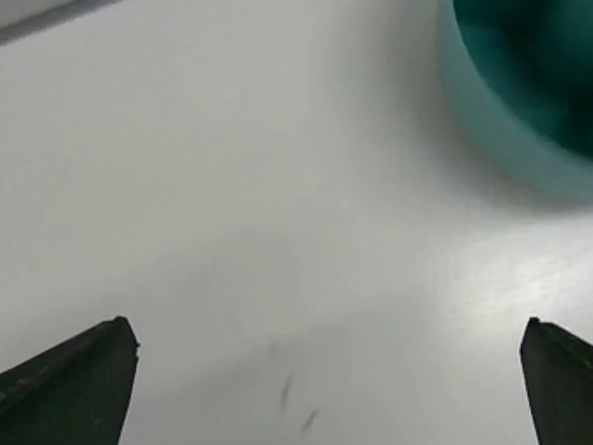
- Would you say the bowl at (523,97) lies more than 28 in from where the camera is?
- nope
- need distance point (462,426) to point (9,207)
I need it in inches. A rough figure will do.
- 10 in
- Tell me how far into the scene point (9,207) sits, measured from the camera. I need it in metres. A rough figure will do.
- 0.35 m
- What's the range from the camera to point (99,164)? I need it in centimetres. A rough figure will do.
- 35 cm
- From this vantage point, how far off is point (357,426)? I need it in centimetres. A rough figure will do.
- 32 cm
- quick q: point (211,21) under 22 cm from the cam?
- nope
